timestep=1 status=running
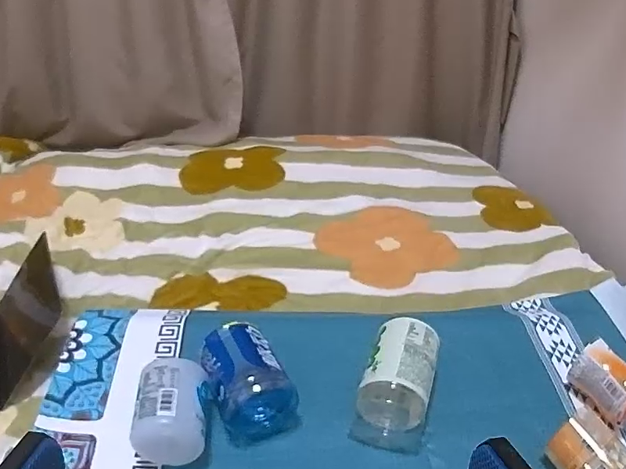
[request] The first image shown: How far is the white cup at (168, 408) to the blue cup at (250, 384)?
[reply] Around 2.7 in.
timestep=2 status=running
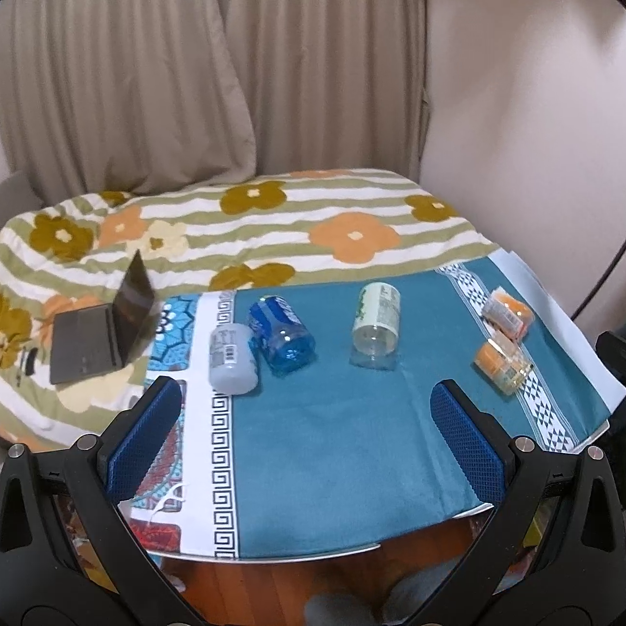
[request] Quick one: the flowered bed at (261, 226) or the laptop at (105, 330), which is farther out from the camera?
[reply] I'd go with the flowered bed.
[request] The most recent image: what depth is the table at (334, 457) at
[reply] Maybe 11.9 in.
